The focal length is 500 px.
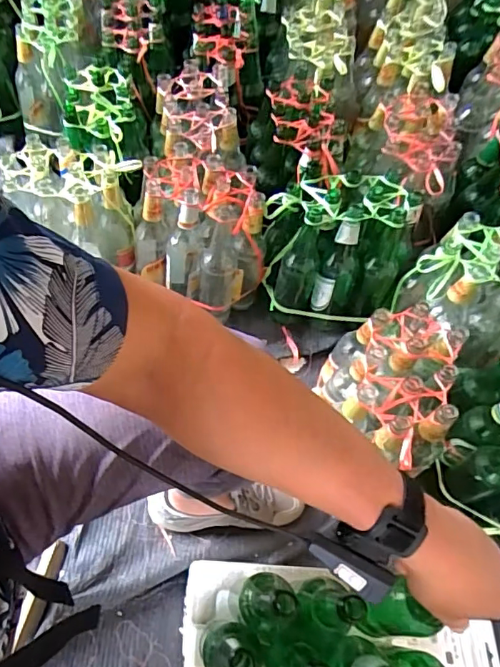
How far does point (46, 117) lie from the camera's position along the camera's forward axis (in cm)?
120.3

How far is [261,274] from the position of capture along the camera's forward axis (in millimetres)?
1033

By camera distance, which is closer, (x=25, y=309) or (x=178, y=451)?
(x=25, y=309)

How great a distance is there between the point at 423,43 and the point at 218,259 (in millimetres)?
662

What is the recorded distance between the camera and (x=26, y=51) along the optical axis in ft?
3.594

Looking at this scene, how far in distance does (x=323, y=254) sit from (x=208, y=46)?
53.6 cm

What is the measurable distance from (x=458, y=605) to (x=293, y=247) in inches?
26.86

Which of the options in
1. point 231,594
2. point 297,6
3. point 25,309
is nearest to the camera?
point 25,309

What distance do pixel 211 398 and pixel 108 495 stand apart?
0.600 feet

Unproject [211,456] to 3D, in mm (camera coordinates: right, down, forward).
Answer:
(-32, 96, 374)

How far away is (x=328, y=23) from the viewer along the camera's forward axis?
1.195m

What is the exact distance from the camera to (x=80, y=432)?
414 millimetres

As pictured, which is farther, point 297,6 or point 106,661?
point 297,6

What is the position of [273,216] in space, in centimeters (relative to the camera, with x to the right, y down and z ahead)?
(3.1, -20.6, 95.7)

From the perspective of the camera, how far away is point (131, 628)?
2.520ft

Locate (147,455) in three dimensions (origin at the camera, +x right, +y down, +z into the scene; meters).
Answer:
(-0.093, 0.109, 0.422)

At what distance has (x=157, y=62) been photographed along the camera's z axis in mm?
1253

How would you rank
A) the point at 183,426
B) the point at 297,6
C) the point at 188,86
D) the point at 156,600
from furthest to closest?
1. the point at 297,6
2. the point at 188,86
3. the point at 156,600
4. the point at 183,426

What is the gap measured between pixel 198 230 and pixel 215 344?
665 millimetres

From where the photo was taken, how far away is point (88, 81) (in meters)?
1.037

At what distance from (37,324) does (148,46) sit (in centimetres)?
102.8

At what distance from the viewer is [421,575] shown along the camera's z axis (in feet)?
1.304
